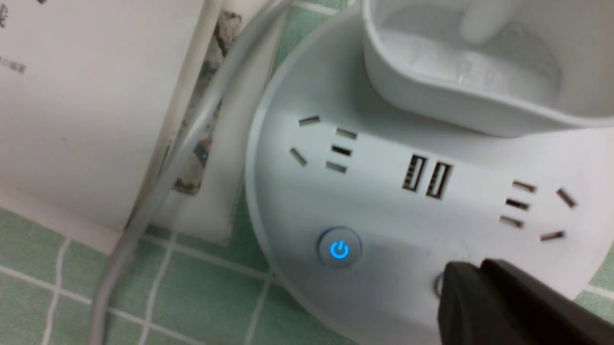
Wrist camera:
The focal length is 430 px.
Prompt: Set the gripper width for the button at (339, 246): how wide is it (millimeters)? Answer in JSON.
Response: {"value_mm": 16}

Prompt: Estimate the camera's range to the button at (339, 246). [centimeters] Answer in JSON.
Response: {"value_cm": 15.6}

